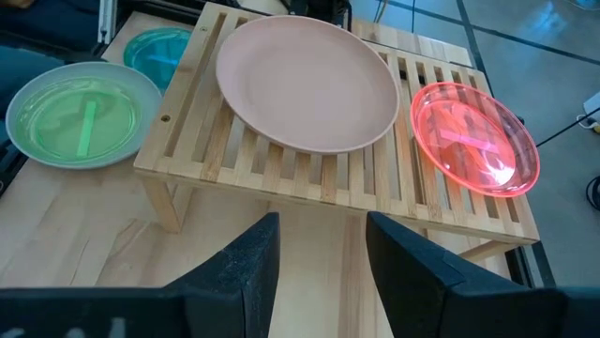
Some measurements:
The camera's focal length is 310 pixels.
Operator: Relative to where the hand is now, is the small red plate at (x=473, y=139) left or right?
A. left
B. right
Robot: B
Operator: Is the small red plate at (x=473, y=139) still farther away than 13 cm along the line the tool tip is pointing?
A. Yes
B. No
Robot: A
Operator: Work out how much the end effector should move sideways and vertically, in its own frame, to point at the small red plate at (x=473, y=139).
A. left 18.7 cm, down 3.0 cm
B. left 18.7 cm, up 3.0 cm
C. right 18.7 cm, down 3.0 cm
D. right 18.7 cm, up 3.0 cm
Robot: C
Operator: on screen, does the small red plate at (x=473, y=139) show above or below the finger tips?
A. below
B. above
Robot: B
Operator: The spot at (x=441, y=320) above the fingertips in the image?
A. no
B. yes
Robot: A
